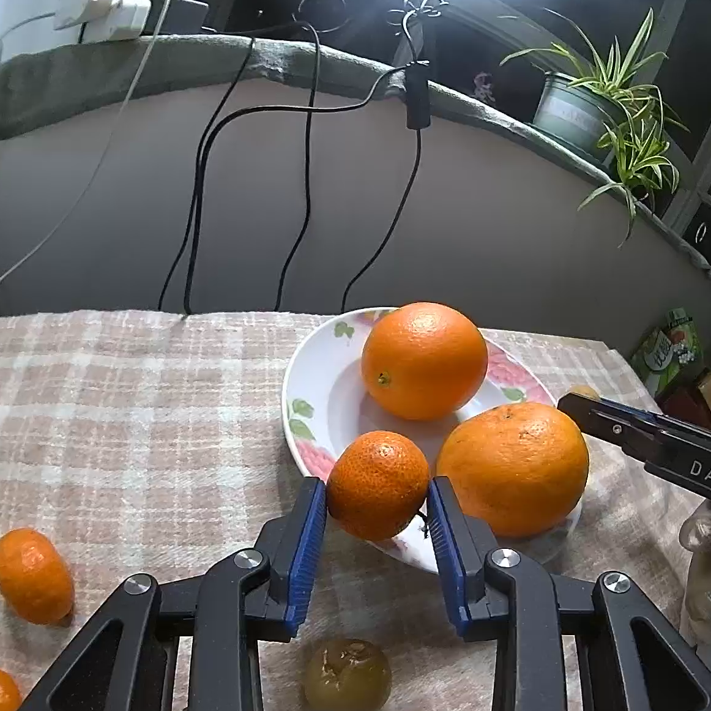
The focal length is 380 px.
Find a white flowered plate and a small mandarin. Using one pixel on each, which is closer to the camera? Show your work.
White flowered plate: at (317, 388), depth ≈ 19.3 cm
Small mandarin: at (379, 483), depth ≈ 11.1 cm
Depths: 11.1 < 19.3
Closer: small mandarin
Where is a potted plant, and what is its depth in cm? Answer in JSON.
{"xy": [599, 107], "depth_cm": 33.1}
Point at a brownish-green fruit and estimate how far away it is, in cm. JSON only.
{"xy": [346, 676], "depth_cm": 10.1}
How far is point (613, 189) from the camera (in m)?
0.383
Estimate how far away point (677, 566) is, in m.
0.204
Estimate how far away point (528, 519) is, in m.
0.145
